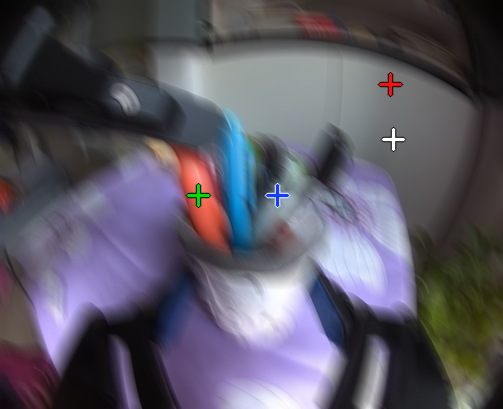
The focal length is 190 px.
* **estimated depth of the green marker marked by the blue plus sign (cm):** 8.3
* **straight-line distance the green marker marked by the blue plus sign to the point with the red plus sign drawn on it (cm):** 62.7
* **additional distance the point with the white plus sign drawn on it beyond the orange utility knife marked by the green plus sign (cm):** 37.9
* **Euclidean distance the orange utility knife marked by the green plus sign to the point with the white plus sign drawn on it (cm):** 65.5
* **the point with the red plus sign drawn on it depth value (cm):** 36.3
